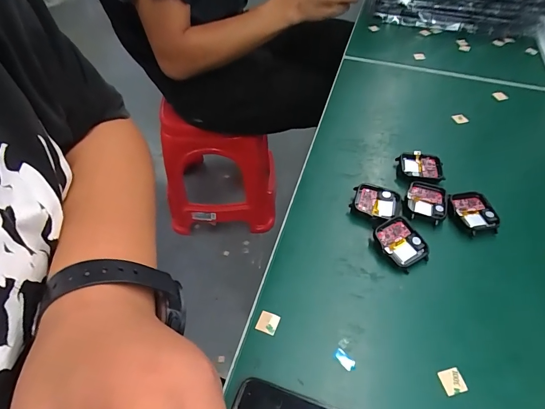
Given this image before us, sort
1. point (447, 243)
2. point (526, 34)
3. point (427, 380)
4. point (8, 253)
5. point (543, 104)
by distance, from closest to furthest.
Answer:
point (8, 253) → point (427, 380) → point (447, 243) → point (543, 104) → point (526, 34)

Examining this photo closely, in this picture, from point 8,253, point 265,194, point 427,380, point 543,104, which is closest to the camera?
point 8,253

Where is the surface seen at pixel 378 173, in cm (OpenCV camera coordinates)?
(11.6, -3.4, 37.1)

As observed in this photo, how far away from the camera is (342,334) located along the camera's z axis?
26.0cm

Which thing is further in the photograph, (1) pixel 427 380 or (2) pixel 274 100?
(2) pixel 274 100

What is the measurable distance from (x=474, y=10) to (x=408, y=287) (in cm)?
51.4

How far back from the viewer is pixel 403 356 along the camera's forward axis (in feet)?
0.81

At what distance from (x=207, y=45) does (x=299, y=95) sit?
19.0 cm

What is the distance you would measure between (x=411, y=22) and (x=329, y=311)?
0.54 meters

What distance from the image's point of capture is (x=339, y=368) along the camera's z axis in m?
0.24

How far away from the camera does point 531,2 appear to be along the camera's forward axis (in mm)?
521

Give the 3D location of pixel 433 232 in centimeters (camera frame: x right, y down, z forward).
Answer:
(14.9, 2.6, 31.2)

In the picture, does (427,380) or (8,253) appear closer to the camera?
(8,253)

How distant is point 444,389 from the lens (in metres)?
0.23

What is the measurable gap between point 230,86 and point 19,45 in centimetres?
49.2

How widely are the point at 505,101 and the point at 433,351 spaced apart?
37.3 cm

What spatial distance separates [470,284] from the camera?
0.935 feet

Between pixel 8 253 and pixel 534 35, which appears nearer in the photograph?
pixel 8 253

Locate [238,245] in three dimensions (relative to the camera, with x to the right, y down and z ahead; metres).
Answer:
(-0.113, 0.137, 1.151)

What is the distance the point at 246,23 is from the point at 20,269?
53.5 centimetres

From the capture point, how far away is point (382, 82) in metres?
0.49

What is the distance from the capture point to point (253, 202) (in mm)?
1119

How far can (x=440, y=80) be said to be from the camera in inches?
18.80
